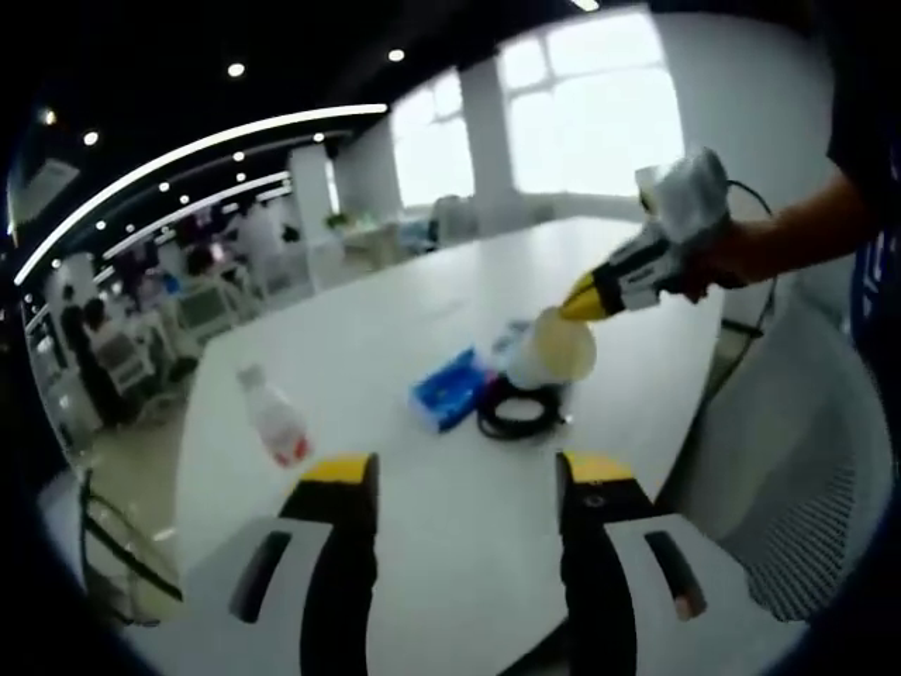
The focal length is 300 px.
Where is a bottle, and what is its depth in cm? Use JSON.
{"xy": [279, 426], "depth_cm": 24.3}
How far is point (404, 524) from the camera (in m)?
0.25
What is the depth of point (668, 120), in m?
1.47
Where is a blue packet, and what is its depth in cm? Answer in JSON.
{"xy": [445, 397], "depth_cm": 40.6}
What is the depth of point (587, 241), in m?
1.24
